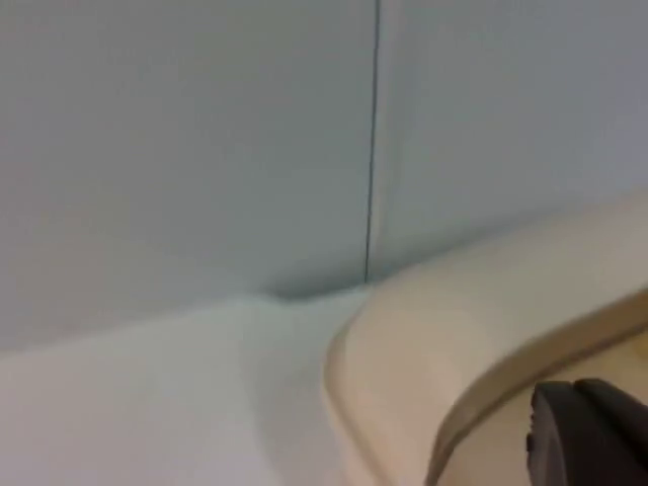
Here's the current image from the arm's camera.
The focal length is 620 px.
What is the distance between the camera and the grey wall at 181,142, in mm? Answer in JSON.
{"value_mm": 502}
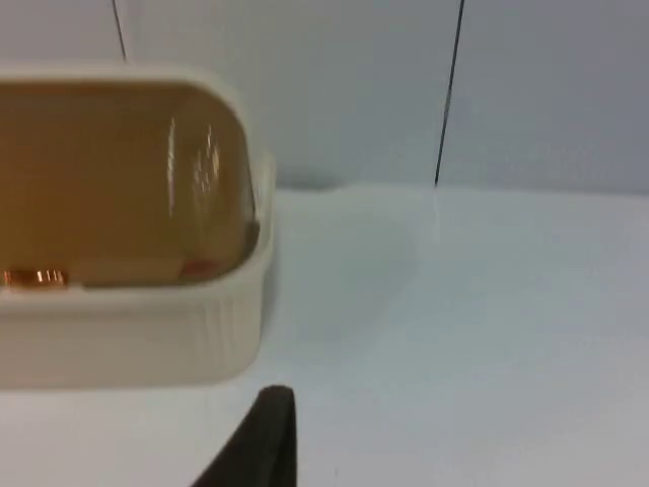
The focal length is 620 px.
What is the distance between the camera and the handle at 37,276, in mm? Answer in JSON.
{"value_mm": 477}
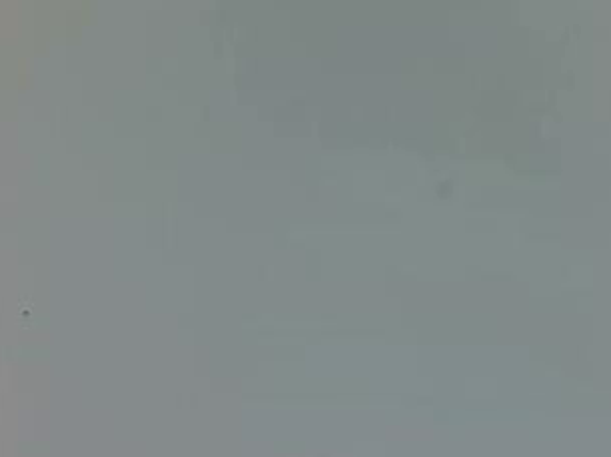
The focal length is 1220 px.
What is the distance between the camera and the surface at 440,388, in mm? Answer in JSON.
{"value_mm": 445}
